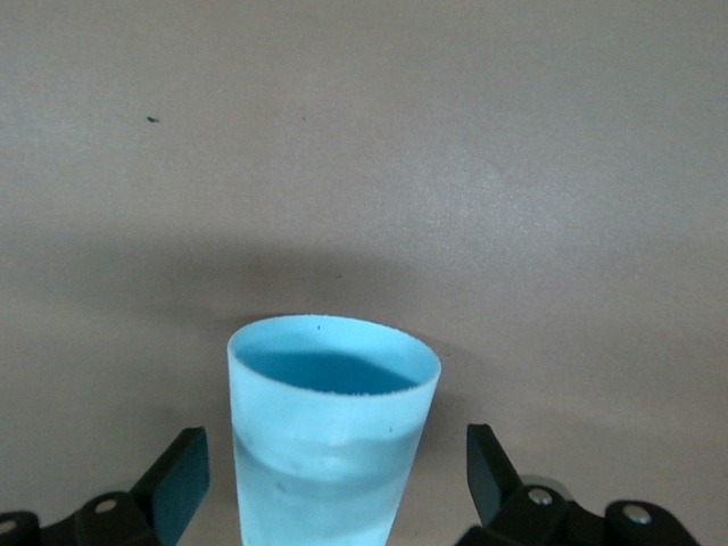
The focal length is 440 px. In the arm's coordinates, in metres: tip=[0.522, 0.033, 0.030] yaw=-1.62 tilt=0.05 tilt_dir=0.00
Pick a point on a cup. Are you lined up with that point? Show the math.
Cup: at (347, 466)
Going straight down, the gripper lands at: (337, 435)
Offset right in the picture: about 0.004 m
Offset up in the picture: about 0.000 m
Picture right, in the arm's axes = (cos(yaw), sin(yaw)) = (cos(-1.62), sin(-1.62)) = (-0.049, -0.999)
Picture up, in the arm's axes = (-sin(yaw), cos(yaw)) = (0.999, -0.049)
Move = offset right * picture right + offset up * picture up = 0.004 * (-0.049, -0.999) + 0.000 * (0.999, -0.049) = (0.000, -0.004) m
New position = tip + move = (0.522, 0.033) + (0.000, -0.004) = (0.522, 0.029) m
Length of the move = sqrt(0.000^2 + (-0.004)^2) = 0.004 m
Lined up (within 0.02 m)? 0.004 < 0.02, so yes
